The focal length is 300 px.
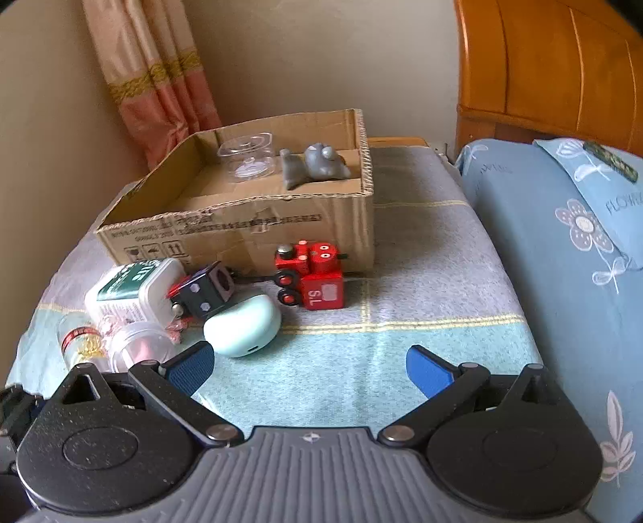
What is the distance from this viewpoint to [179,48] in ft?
1.768

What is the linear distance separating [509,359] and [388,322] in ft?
0.317

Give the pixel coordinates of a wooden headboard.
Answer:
[554,73]

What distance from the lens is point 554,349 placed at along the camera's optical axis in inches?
10.73

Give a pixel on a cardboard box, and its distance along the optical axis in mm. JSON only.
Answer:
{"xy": [241, 237], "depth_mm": 223}

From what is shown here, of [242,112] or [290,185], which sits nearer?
[290,185]

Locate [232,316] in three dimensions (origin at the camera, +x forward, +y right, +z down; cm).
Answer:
(20.9, -5.7, 2.8)

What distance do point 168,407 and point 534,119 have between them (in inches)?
34.98

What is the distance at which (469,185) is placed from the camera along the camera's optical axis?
0.626 metres

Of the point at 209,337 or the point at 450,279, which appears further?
the point at 450,279

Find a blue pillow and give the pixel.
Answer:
(611, 201)

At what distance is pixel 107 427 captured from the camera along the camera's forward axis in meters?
0.049

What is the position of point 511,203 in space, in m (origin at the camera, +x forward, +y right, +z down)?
(0.448, 0.365, -0.133)

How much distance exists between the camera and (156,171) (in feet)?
1.037

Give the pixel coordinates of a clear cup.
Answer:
[245, 161]

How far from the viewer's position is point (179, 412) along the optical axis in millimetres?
62

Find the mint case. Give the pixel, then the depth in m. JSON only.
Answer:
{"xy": [241, 326], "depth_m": 0.204}

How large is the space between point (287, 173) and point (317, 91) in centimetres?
66.7

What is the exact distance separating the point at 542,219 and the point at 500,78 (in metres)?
0.391

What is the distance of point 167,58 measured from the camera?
0.522 metres

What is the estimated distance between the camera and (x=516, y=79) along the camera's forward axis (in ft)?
1.582

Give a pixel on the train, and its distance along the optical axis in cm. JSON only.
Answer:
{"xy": [311, 278], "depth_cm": 20.7}
